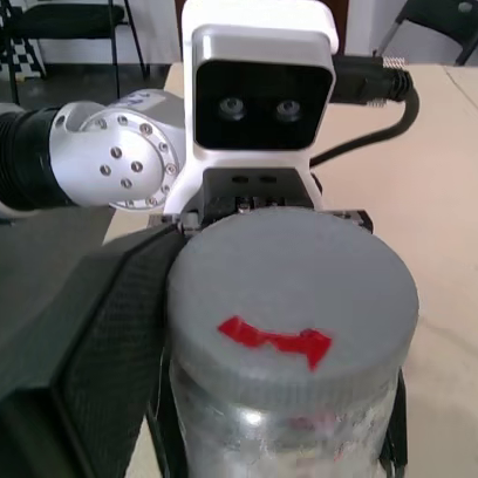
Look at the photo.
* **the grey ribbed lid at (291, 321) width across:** 0.043 m.
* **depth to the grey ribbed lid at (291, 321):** 0.076 m.
